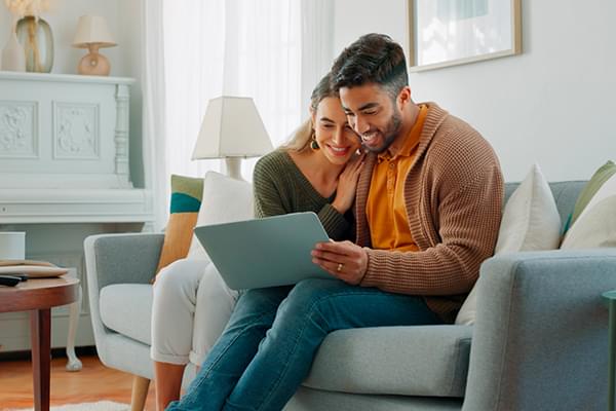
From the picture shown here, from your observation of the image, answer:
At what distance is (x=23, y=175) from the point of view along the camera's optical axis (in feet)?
15.8

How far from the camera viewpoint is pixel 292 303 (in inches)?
86.7

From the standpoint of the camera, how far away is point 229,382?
2.24 m

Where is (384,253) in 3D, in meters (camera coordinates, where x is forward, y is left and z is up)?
(2.30, -0.18, -0.11)

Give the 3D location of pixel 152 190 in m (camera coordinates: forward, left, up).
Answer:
(4.72, 0.75, 0.07)

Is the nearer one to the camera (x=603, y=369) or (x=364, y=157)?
(x=603, y=369)

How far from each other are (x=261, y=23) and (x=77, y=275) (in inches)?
62.1

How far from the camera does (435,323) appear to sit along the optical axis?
7.61ft

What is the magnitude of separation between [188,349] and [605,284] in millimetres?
1282

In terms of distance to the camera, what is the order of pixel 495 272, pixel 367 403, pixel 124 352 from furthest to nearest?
pixel 124 352, pixel 367 403, pixel 495 272

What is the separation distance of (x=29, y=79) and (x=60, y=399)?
5.60 feet

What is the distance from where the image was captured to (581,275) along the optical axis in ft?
5.93

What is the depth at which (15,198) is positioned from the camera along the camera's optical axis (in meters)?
4.34

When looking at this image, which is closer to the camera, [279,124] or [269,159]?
[269,159]

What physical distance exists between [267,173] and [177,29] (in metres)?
2.20

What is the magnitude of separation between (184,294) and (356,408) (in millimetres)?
777

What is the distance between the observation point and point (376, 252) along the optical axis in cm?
230

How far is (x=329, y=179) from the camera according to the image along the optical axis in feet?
9.09

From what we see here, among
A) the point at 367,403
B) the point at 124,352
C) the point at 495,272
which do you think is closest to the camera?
the point at 495,272

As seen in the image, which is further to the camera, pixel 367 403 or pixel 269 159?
pixel 269 159

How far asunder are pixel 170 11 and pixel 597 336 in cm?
340

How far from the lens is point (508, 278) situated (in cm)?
176

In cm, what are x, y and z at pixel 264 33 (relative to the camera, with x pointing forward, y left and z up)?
(441, 20, 77)
